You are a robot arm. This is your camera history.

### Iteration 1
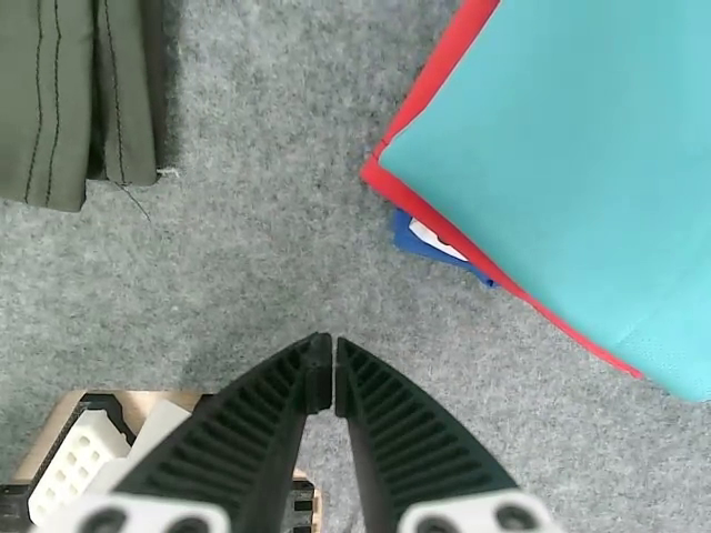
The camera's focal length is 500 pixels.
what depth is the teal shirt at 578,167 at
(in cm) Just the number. 16
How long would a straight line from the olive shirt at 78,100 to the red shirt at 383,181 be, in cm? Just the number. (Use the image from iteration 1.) 13
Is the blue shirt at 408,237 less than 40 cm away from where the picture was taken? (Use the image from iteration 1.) yes

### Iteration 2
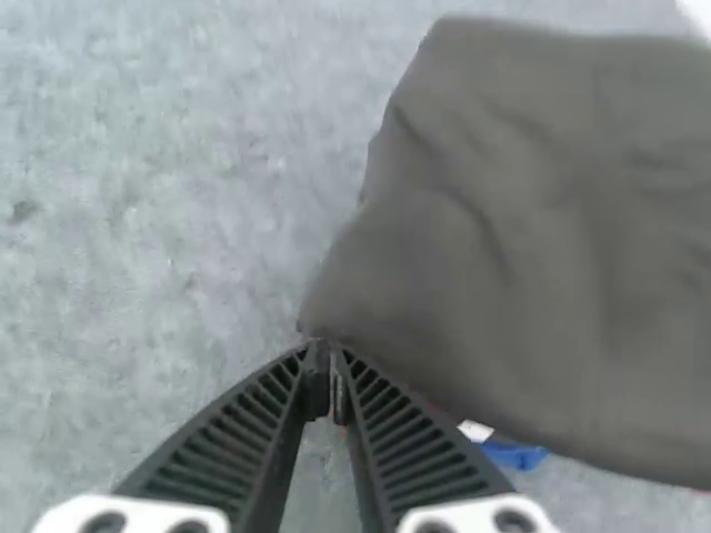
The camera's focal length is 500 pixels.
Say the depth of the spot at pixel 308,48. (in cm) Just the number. 31
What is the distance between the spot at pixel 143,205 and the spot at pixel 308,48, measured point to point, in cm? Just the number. 15
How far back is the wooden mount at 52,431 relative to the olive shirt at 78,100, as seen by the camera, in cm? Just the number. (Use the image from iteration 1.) 4
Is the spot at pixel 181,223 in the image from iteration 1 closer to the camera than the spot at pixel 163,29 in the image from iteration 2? yes
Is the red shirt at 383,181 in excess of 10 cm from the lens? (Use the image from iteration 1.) yes
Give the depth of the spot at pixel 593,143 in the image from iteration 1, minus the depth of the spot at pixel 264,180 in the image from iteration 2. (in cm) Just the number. -10
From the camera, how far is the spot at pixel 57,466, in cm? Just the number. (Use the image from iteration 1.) 23
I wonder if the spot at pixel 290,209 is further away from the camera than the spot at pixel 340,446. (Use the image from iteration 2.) yes
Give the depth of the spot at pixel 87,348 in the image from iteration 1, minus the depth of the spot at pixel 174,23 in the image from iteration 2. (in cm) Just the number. -7
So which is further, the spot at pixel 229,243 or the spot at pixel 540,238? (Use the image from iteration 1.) spot at pixel 229,243
